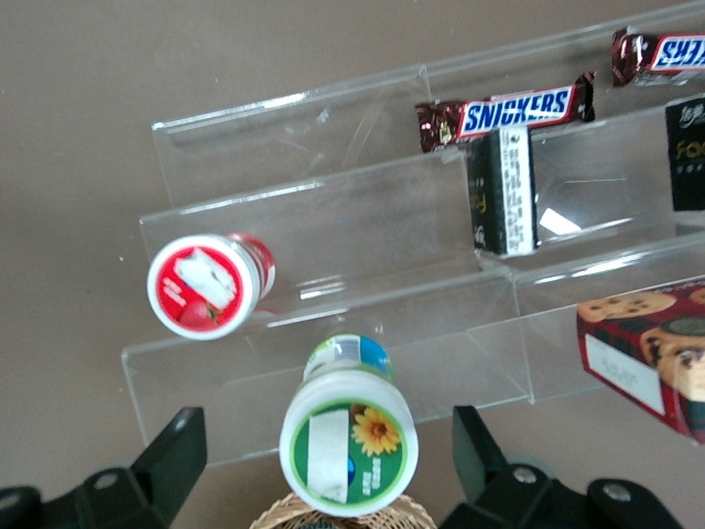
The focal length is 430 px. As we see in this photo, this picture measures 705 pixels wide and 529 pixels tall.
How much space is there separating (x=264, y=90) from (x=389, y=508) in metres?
0.384

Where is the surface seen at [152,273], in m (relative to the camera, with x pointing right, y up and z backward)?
(-0.105, -0.004, -0.216)

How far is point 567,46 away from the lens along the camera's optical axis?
0.373 m

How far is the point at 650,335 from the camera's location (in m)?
0.184

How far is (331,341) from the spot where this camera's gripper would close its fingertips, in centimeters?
8.1

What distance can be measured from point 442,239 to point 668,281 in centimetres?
15.9

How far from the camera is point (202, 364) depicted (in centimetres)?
24.4

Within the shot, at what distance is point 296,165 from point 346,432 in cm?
27.1

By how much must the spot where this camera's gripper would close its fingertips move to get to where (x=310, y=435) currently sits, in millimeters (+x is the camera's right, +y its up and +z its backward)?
(-8, -12, -7)

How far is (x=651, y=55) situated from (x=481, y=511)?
1.270ft

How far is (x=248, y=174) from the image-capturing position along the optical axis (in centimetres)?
38.0

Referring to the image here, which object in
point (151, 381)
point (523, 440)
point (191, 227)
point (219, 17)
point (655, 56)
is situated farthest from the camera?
point (523, 440)

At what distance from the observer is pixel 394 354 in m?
0.249

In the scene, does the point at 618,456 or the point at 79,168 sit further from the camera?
the point at 618,456

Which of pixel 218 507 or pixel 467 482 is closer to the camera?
pixel 467 482

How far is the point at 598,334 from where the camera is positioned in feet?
0.718

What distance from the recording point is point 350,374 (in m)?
0.173

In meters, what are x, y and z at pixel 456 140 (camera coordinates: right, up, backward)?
(0.079, 0.099, -0.338)

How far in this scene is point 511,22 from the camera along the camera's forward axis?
1.217ft

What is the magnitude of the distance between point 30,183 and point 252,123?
20.8 centimetres

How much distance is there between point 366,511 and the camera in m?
0.164

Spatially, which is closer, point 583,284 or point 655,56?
point 583,284

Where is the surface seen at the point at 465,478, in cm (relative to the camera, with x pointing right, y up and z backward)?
(3.1, -6.2, -12.2)

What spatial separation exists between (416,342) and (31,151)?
0.379m

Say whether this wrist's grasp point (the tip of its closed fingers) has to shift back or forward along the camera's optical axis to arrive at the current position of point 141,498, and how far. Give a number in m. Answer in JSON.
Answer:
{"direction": "back", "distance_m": 0.064}

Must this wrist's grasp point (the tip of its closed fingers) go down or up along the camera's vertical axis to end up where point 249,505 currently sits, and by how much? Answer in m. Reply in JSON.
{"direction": "down", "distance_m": 0.182}

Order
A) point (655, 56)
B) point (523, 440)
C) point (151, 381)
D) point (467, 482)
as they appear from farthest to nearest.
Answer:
1. point (523, 440)
2. point (655, 56)
3. point (151, 381)
4. point (467, 482)
